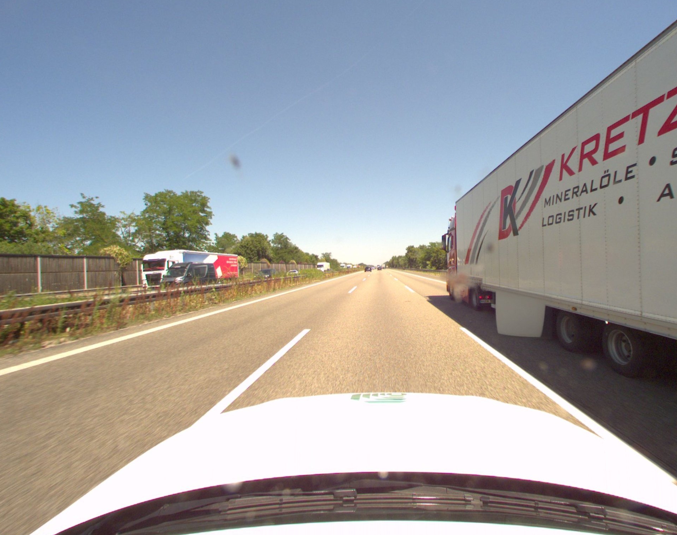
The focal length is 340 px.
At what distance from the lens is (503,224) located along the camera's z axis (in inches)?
318

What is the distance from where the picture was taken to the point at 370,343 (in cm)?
654

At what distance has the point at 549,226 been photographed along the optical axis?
5798 millimetres

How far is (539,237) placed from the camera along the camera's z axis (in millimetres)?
6189

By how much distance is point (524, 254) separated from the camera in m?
6.82

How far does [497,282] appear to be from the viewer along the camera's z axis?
8508 millimetres

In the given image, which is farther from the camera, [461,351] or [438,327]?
[438,327]

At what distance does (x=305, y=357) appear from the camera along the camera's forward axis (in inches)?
229

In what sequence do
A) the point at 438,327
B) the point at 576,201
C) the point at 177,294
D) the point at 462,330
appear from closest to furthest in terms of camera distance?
the point at 576,201 < the point at 462,330 < the point at 438,327 < the point at 177,294

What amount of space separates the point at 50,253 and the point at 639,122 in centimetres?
4070

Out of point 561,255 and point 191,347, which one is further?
point 191,347

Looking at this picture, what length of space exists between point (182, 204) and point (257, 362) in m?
53.7

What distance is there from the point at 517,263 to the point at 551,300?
1.62 metres

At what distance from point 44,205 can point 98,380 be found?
44.8 metres

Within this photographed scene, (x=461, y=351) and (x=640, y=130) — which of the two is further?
(x=461, y=351)

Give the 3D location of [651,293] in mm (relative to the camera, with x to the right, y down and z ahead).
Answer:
(3569, 301, 3558)

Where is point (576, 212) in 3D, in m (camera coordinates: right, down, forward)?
(3.71, -0.84, 4.95)

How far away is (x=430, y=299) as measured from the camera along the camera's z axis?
14135 millimetres

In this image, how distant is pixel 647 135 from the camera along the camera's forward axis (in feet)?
11.6

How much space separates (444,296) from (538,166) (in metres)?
10.3

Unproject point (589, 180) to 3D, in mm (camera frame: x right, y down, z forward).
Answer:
(3631, -1243, 4573)

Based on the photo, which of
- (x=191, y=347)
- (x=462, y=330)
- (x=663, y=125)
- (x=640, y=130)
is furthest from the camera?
(x=462, y=330)

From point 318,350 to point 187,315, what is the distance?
6.99 m
